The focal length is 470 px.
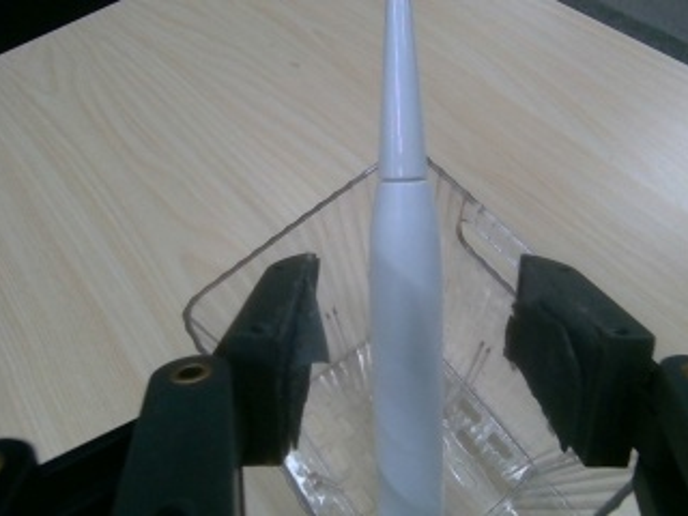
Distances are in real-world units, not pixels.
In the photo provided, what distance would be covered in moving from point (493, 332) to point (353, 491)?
99mm

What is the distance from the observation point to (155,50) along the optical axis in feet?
1.275

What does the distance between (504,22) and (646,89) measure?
0.397ft

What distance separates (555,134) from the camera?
30.2 cm

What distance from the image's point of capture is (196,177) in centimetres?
31.4

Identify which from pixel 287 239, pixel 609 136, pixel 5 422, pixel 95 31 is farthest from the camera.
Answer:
pixel 95 31

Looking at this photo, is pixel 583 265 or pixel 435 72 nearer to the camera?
pixel 583 265

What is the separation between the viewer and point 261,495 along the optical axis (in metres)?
0.211

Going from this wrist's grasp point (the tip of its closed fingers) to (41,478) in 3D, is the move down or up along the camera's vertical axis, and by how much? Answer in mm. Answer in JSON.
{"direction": "down", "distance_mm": 21}

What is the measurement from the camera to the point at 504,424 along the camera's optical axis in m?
0.213

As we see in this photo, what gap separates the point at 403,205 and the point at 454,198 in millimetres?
42

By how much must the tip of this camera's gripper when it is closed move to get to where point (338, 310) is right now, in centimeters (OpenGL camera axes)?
(-1.8, -1.6, -8.8)

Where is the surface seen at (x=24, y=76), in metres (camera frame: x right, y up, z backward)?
(-0.253, 0.145, -0.386)

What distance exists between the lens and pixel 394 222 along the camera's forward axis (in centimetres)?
11.1

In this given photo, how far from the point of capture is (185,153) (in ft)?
1.067

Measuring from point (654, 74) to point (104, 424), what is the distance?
41.3 centimetres

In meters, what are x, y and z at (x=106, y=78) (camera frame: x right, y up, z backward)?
(-0.185, 0.141, -0.376)

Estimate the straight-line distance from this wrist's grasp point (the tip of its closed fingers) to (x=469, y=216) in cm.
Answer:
4.5

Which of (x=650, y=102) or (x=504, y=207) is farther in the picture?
(x=650, y=102)

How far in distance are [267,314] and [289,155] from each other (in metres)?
0.249

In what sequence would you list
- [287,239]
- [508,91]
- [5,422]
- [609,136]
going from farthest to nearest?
[508,91] > [609,136] > [5,422] > [287,239]

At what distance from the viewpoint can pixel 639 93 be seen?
1.028ft

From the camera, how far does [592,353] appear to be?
0.072 metres

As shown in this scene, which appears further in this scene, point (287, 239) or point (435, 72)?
point (435, 72)

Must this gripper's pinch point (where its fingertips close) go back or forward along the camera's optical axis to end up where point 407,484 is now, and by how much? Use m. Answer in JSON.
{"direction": "forward", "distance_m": 0.019}

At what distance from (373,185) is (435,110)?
0.196 metres

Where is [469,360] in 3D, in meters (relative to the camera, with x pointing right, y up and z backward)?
(0.056, -0.045, -0.205)
